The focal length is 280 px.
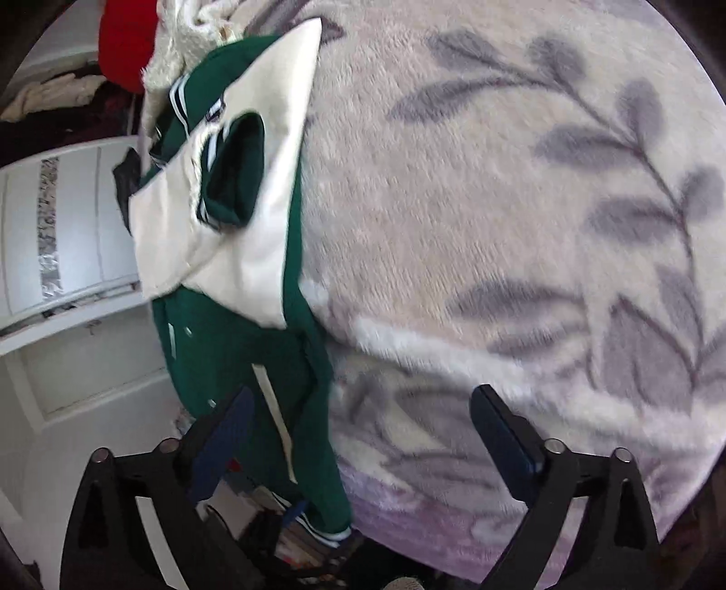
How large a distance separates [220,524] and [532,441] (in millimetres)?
310

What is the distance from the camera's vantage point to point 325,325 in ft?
0.750

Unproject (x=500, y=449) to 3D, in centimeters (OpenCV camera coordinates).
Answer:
(4.9, 5.0, 8.1)

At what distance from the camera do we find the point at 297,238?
0.718 ft

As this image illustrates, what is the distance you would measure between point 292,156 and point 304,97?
5.3 cm

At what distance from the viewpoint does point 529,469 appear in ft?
0.198

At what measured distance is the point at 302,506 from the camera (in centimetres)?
26.4

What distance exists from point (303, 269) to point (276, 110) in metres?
0.143

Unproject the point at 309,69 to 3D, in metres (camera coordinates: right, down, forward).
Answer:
(-0.041, -0.190, 0.164)

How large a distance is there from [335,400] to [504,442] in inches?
7.58

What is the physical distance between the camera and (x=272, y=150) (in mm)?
205

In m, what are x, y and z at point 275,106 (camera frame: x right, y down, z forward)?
(-0.073, -0.171, 0.189)

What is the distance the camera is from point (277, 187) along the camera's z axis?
0.210 metres

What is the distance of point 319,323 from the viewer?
0.233 m

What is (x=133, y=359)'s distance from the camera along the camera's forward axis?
8.231 feet

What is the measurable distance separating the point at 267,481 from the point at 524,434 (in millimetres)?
334

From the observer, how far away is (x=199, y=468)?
6.2cm
